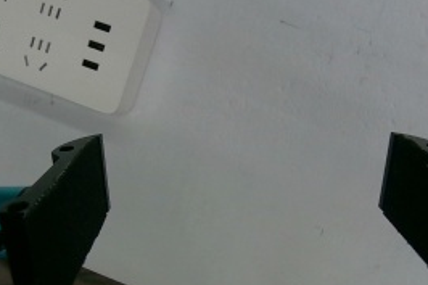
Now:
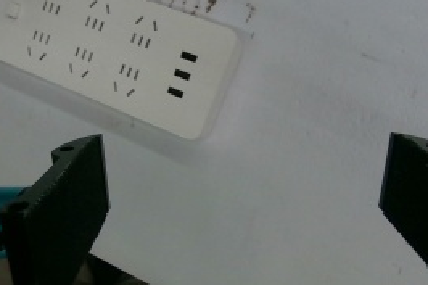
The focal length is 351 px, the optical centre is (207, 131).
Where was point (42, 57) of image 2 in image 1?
out of view
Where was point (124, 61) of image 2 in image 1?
[34, 34]
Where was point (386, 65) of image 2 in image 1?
[304, 31]
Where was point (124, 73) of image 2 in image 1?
[35, 46]
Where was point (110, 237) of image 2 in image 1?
hidden
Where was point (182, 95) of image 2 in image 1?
[98, 68]
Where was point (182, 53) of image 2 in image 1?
[95, 23]
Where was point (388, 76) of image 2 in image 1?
[306, 42]
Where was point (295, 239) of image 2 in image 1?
[223, 209]
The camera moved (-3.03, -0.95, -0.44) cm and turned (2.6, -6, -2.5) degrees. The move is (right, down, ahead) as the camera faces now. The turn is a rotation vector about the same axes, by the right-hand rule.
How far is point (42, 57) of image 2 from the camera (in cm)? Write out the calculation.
Same point in image 1: out of view, so can't triangulate
Depth by eye ≈ 28.4 cm
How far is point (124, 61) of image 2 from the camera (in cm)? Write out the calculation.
Same point in image 1: (34, 34)
Lens distortion: small
Corrected for the turn = (34, 34) rotated by (-2.6, 6, 2.5) degrees = (83, 48)
Shift in x = 83 - 124 = -41 px
Pixels from centre = 83 - 207 = -124 px
Depth = (focal length · move right - pixels from centre · move ahead) / shift = (351 · (-3.03) - (-124) · (-0.44)) / (-41) = (-1063.53 - 54.56) / (-41) = -1118.09 / (-41) = 27.3 cm
